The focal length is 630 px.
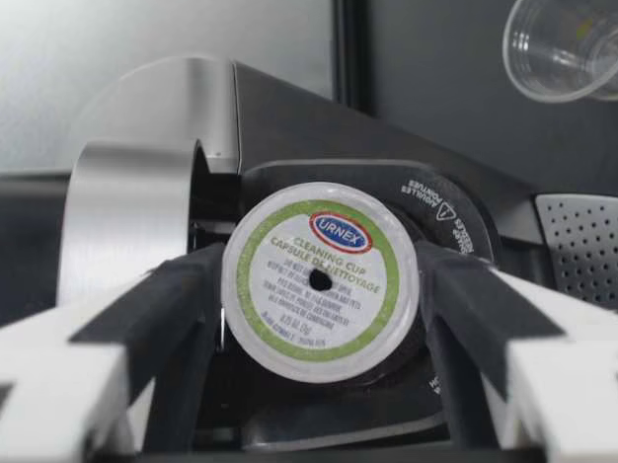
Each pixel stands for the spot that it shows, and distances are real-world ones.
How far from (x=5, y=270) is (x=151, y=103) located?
0.148 meters

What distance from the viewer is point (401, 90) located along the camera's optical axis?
57.0cm

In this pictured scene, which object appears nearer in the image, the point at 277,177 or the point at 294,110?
the point at 277,177

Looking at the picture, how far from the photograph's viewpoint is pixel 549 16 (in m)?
0.406

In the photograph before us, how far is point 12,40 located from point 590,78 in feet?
1.393

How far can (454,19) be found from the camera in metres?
0.525

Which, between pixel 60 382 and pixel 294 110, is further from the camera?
pixel 294 110

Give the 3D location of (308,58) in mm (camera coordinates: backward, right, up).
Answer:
(-638, 0, 176)

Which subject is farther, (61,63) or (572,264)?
(61,63)

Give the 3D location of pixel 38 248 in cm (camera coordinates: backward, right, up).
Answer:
(-16.7, -7.1, -0.4)

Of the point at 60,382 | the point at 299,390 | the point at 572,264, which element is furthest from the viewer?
the point at 572,264

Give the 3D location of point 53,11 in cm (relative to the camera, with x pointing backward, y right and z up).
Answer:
(-50.9, -20.5, 17.7)

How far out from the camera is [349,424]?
19.6 cm

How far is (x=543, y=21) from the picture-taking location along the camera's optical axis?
406 mm

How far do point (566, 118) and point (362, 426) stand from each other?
322 millimetres

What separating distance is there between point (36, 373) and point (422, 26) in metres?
0.543

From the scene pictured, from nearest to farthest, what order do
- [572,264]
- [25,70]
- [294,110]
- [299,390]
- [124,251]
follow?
[124,251], [299,390], [294,110], [572,264], [25,70]

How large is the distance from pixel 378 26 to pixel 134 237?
49.5 cm

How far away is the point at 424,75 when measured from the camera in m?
0.549

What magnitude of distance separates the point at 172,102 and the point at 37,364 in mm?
237

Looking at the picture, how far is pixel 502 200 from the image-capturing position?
1.292 feet

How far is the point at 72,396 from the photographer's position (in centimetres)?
6.1

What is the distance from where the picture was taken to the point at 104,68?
51.4 cm
